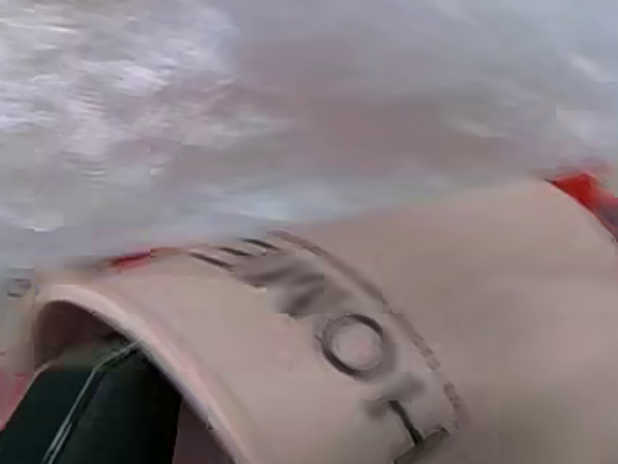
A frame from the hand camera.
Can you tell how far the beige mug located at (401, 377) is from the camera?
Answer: 3.5 inches.
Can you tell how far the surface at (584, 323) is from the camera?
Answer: 4.7 inches.
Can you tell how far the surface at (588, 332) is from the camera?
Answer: 4.7 inches.
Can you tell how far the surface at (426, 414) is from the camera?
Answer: 3.5 inches.
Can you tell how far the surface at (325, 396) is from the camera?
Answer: 3.2 inches.
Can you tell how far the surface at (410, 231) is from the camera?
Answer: 4.4 inches.
